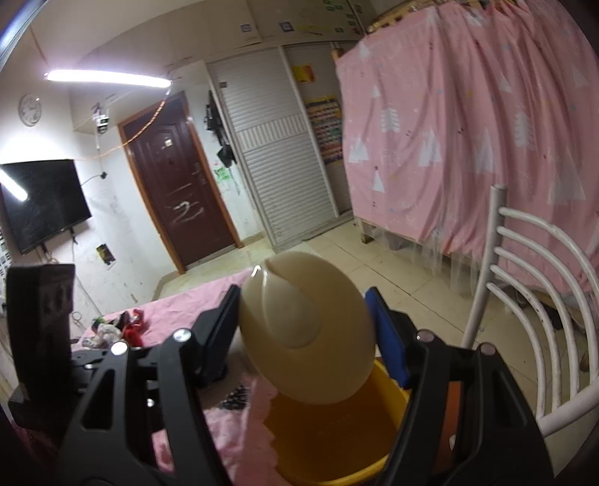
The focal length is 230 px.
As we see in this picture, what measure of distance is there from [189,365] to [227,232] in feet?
9.157

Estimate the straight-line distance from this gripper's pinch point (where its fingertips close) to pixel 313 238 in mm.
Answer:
2208

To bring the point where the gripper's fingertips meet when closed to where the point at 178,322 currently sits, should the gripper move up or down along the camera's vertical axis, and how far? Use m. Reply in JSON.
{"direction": "down", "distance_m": 0.129}

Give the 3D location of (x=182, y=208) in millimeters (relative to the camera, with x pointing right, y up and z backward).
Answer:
(-1433, 326, -2443)

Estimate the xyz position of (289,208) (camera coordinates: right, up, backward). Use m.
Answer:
(-0.132, 0.261, -2.228)

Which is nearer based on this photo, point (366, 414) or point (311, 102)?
point (366, 414)

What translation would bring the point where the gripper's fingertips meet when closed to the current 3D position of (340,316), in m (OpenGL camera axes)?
(0.014, 0.004, 0.040)

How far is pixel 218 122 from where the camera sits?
1805mm

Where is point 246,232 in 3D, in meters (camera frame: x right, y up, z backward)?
(-0.704, 0.036, -2.792)

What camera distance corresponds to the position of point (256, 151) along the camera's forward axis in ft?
6.428

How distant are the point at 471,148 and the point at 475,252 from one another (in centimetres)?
49.7

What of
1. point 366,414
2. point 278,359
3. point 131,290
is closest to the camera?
point 278,359

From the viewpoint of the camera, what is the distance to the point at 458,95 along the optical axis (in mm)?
743

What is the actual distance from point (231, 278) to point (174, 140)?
8.175 feet

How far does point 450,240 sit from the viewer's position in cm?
100.5

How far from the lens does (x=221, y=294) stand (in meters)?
0.408

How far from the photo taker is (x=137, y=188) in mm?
2129

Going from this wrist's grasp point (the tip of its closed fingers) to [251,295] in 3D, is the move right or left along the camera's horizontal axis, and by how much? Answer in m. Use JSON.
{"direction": "left", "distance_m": 0.024}

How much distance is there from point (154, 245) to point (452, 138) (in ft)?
9.858

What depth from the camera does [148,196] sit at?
2.226 m

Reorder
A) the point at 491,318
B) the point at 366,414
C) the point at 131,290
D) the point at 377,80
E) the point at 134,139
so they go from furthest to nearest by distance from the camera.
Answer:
1. the point at 134,139
2. the point at 131,290
3. the point at 377,80
4. the point at 491,318
5. the point at 366,414

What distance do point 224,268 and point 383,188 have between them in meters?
1.793

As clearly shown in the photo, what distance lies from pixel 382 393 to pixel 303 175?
2044 mm

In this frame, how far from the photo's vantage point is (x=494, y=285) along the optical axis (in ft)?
0.984

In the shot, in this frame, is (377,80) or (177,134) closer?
(377,80)

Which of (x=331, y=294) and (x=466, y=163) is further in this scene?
(x=466, y=163)

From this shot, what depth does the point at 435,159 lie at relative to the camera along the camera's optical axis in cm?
99.8
